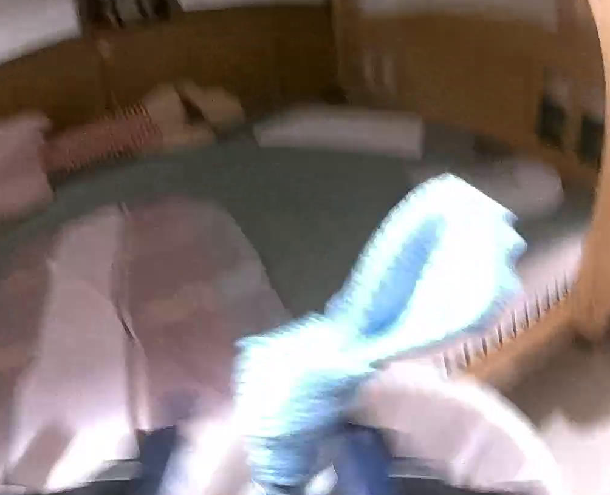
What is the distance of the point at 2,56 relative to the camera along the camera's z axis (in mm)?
1037

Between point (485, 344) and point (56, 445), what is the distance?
0.50 meters

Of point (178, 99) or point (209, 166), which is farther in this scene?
point (178, 99)

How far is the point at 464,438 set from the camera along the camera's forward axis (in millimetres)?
252

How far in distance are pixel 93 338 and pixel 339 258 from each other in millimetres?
354

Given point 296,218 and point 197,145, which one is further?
point 197,145

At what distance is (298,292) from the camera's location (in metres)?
0.47

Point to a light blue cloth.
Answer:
(392, 306)

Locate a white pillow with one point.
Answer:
(341, 133)

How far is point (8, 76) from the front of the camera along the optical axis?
1.05 metres

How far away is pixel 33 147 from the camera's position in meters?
0.93

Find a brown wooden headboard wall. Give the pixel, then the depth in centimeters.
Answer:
(210, 57), 143.2 centimeters

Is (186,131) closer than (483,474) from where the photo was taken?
No

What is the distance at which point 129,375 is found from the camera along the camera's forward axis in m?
0.36

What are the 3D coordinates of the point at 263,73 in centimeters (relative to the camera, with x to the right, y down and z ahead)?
(-16.5, -80.0, 156.6)

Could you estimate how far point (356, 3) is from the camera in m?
1.44

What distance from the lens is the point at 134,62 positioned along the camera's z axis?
1296 mm

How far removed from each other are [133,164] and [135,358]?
0.80m

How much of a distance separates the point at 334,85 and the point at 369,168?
1.07 metres

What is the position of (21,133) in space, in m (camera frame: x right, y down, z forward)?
(-0.889, -0.417, 0.918)
